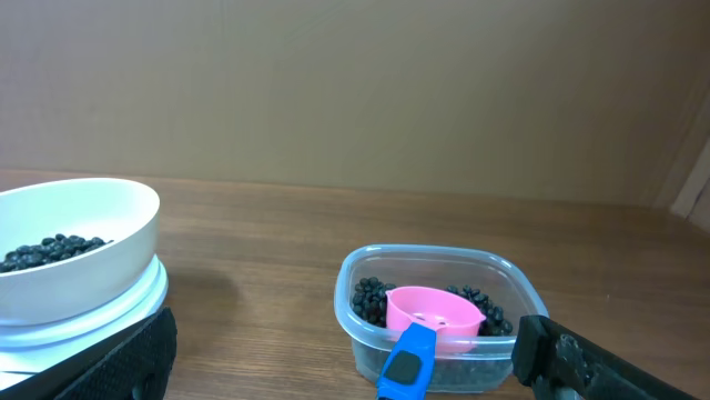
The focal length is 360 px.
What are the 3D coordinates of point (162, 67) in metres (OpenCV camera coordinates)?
(-0.299, -0.209, 0.565)

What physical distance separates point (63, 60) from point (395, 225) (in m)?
0.58

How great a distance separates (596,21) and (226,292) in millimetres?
617

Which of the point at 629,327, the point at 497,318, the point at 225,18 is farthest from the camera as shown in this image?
the point at 225,18

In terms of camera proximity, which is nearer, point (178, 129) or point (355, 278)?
point (355, 278)

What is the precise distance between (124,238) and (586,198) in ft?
2.27

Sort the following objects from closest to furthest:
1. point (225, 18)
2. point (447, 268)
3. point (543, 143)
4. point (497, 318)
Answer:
point (497, 318), point (447, 268), point (225, 18), point (543, 143)

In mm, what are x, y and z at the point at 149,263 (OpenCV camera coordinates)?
(-193, 62, 341)

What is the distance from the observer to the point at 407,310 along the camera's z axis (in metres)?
0.31

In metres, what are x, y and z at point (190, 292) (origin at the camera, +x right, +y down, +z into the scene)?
(-0.169, 0.098, 0.377)

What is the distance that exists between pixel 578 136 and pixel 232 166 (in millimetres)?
587

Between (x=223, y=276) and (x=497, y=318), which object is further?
(x=223, y=276)

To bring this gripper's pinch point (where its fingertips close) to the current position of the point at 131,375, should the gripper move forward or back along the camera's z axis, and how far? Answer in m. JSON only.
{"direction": "back", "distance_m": 0.018}

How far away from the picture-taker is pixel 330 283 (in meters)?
0.40

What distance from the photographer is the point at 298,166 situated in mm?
628

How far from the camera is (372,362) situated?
27.2 centimetres

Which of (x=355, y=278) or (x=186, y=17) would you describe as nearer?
(x=355, y=278)

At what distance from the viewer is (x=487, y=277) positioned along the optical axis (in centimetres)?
33.3

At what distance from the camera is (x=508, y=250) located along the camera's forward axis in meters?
0.48

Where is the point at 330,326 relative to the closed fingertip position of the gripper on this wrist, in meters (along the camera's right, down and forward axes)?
(-0.020, 0.087, 0.250)

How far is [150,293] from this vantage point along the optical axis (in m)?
0.33

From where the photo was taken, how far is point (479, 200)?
622 mm

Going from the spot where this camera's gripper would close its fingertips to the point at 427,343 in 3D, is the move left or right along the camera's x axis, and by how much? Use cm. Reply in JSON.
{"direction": "right", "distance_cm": 4.9}

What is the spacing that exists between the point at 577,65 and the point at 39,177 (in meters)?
0.90

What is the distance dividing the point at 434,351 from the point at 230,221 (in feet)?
1.22

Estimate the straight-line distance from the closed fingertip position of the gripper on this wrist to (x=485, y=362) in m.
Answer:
0.19

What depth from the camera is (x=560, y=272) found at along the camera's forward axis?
442mm
